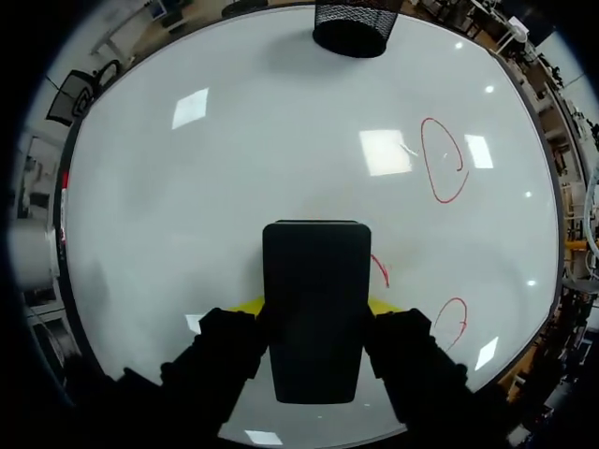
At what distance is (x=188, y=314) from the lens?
0.407 ft

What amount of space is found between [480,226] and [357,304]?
0.490 feet

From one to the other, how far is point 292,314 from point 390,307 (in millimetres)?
49

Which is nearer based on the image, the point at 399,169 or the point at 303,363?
the point at 303,363

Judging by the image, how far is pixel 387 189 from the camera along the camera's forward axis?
0.435ft

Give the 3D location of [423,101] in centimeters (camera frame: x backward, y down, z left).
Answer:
(-13.8, -11.8, -10.7)

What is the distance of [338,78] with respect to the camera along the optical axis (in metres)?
0.137

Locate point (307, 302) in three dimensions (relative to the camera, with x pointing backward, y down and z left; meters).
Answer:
(-0.083, 0.035, 0.002)

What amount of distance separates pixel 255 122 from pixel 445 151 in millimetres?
163

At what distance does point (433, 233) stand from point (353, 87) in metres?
0.138

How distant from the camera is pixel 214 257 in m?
0.127

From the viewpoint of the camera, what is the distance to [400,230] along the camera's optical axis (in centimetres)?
13.1

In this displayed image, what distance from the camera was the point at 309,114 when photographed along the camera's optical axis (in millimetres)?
135

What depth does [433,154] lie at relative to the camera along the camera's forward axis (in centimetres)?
13.5

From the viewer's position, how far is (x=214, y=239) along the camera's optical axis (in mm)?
128

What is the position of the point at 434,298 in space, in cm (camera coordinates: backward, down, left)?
(-12.9, 6.0, -10.0)

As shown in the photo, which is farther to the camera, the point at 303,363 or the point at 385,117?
the point at 385,117

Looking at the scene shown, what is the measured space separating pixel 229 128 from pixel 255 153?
1.36 inches

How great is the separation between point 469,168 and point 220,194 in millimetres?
216

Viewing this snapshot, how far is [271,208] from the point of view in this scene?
13.0cm
